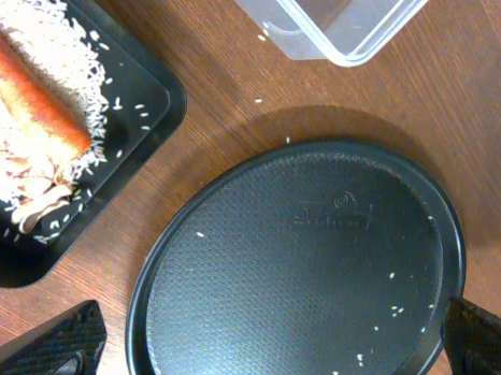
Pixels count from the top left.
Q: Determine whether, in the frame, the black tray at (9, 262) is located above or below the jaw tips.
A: above
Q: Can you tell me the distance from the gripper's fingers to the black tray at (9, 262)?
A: 25.9cm
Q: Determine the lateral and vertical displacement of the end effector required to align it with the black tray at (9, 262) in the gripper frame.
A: 20.0cm left, then 8.8cm down
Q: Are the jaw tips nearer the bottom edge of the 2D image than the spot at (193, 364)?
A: no
